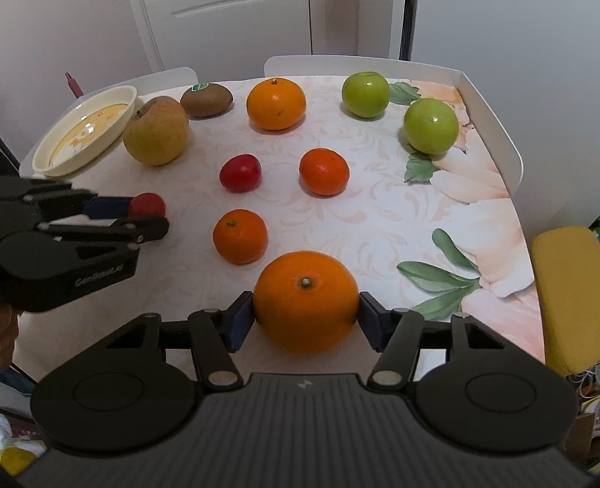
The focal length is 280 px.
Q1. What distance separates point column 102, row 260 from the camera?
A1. 111 mm

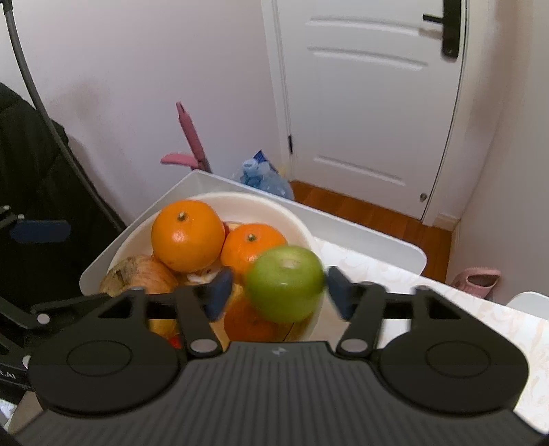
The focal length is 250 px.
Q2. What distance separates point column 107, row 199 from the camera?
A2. 632 mm

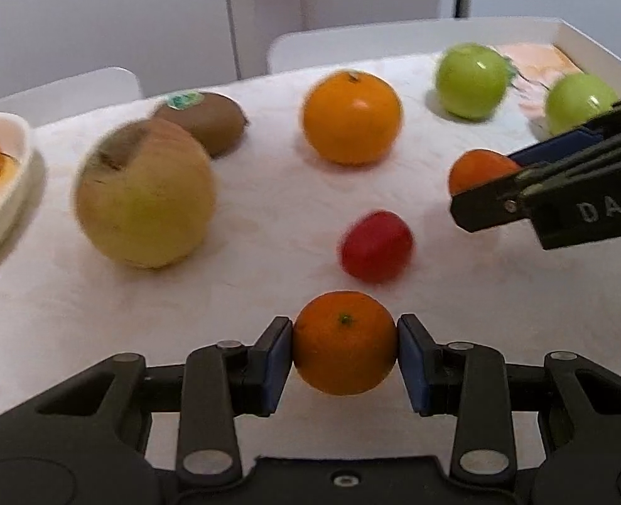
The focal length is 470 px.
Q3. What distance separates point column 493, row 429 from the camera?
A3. 68 mm

